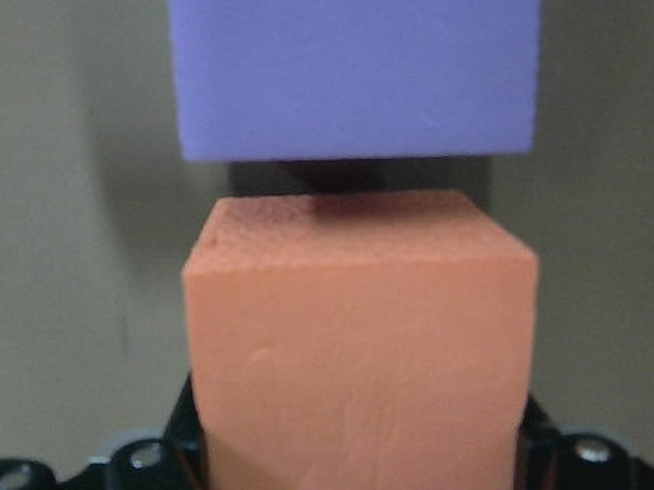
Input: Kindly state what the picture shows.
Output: The picture shows a close view of an orange foam cube at a black gripper, with a purple block above it in the frame against a plain greyish surface.
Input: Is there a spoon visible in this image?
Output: No, there is no spoon visible in the image.
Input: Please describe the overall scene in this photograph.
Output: An orange foam cube is positioned at the bottom of the view, between the black parts of a gripper. A purple block is partly visible at the top, with a narrow dark gap separating the two. The surface behind them is plain and greyish, with soft shadows.
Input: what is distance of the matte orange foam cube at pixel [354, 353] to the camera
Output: 11.3 centimeters
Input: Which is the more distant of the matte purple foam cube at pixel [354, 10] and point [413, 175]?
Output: Point [413, 175]
